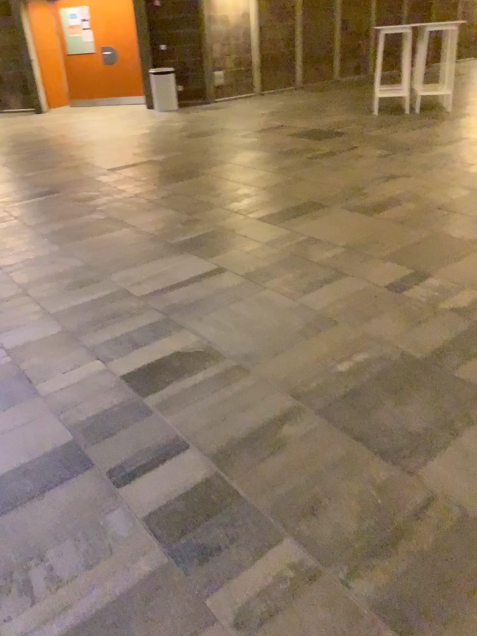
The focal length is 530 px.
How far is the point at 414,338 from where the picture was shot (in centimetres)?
247

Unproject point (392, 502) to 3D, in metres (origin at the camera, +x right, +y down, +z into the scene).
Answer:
(0.48, 0.60, 1.64)

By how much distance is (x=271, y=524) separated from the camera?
1.59 metres

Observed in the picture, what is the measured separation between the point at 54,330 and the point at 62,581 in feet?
4.95

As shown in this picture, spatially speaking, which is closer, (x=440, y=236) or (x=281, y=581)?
(x=281, y=581)

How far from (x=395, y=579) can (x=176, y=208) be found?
361cm

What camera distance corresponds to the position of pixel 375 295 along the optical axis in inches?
113

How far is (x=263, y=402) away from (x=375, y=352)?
61cm

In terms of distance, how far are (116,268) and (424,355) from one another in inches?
79.4

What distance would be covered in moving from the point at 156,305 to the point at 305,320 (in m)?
0.84

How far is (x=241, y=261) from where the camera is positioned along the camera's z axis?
11.2 ft

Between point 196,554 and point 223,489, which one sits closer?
point 196,554

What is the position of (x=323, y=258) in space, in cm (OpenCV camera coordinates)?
(55, -34, 336)

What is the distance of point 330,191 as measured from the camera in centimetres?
472

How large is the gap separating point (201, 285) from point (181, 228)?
1.08 metres

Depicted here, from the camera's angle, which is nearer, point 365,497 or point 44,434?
point 365,497

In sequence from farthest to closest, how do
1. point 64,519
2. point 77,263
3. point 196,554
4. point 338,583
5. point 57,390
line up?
point 77,263 > point 57,390 > point 64,519 > point 196,554 > point 338,583

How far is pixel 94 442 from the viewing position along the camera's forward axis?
1946mm

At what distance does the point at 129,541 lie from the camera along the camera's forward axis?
156 cm

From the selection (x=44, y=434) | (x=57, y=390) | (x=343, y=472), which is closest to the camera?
(x=343, y=472)

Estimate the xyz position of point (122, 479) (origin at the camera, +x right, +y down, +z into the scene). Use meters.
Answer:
(-0.39, 0.57, 1.78)

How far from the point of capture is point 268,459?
1830 millimetres

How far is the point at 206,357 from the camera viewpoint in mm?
2424
